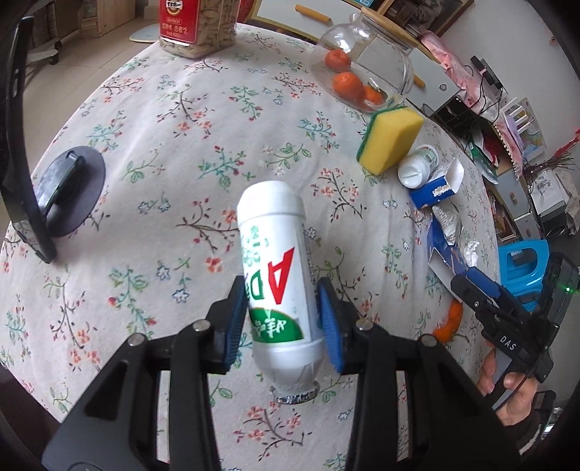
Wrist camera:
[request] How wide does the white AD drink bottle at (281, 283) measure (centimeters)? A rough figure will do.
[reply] Approximately 3 cm.
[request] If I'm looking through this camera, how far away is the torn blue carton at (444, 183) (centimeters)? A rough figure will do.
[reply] Approximately 19 cm.
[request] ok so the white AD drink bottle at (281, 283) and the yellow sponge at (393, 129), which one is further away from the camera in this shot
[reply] The yellow sponge.
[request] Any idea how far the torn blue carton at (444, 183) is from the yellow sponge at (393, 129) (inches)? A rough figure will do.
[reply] Approximately 3 in.
